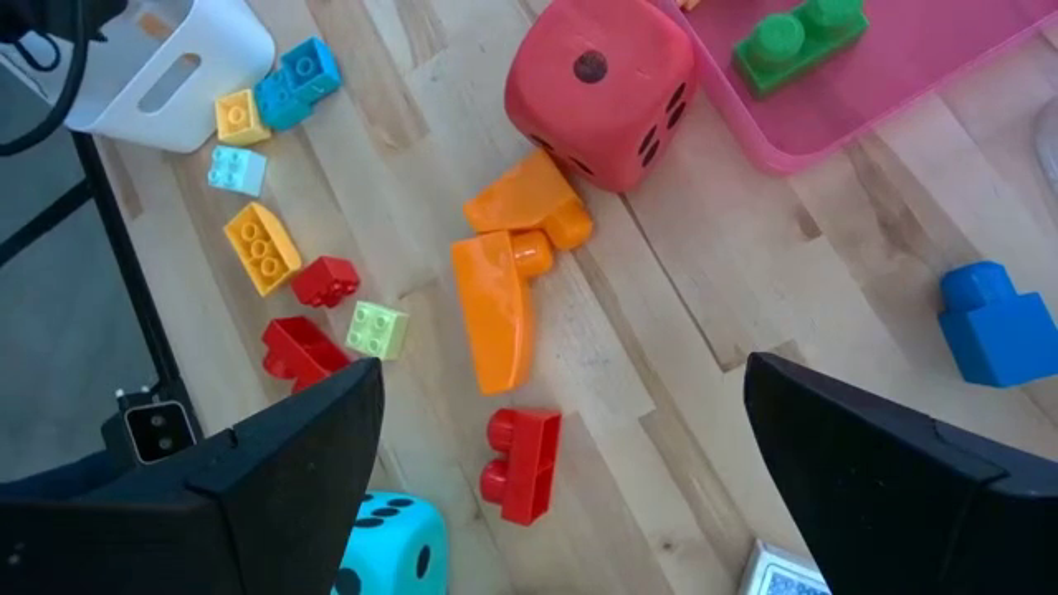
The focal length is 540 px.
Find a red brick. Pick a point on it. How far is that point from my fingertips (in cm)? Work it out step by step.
Where the fingertips would meet: pixel (580, 388), depth ≈ 10.9 cm
Red brick: pixel (521, 460), depth ≈ 31.2 cm
Forward = object depth − fingertip depth = 31.2 − 10.9 = 20.3 cm
Right of the fingertips ≈ -1.4 cm
Down from the fingertips ≈ 7.7 cm
Distance = √(forward² + right² + down²) = √(20.3² + (-1.4)² + 7.7²) = 21.8 cm
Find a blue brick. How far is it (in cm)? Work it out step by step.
Position in the image: (996, 323)
Edge pixels: (980, 262), (1015, 386)
Span in pixels = √((1015 − 980)² + (386 − 262)²) = 129 px
Real span ≈ 6.0 cm
Distance from the camera = focal length × real span ÷ span in pixels = 540 × 6.0 ÷ 129 = 25.1 cm
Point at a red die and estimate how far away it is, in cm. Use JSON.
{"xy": [599, 80], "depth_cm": 26.6}
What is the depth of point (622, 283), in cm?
33.5
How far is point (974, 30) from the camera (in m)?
0.290
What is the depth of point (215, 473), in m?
0.062
